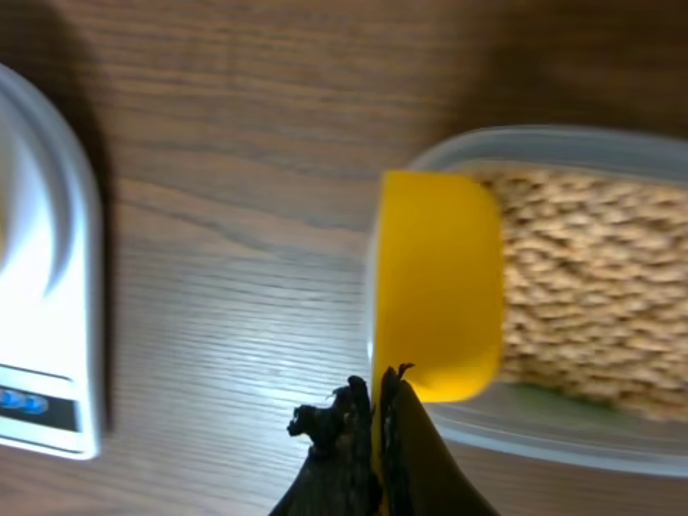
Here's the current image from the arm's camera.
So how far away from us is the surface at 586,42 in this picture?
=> 0.202 metres
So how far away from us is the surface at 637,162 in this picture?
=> 0.154 metres
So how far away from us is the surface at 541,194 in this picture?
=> 0.171 metres
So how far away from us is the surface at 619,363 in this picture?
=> 0.189 metres
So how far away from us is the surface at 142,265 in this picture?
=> 0.261 metres
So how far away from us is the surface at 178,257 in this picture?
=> 0.256 metres
